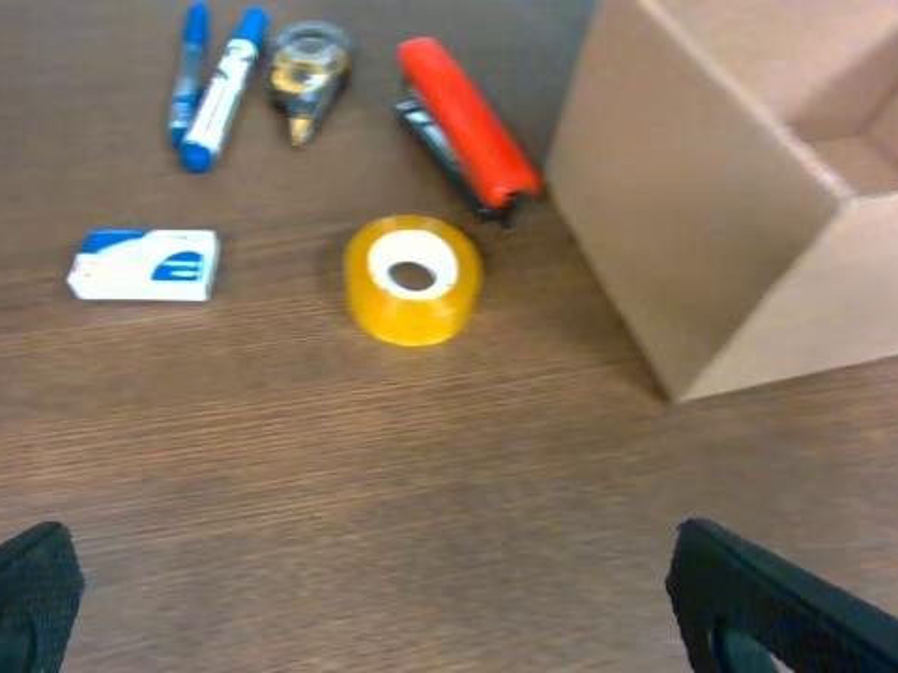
Along the gripper's axis, how far is the marker located at (225,86) ahead of the jaws? (in centimeters) Format: JSON

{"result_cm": 27.1}

left/right distance from the fingertips to the marker located at (225,86)
(in centimeters) Format: JSON Positive means right.

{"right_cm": -8.2}

Looking at the wrist camera feed, what's the up/down separation between the marker located at (225,86) and the gripper's pointing line? (in centimeters) Format: JSON Positive means up.

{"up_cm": 5.1}

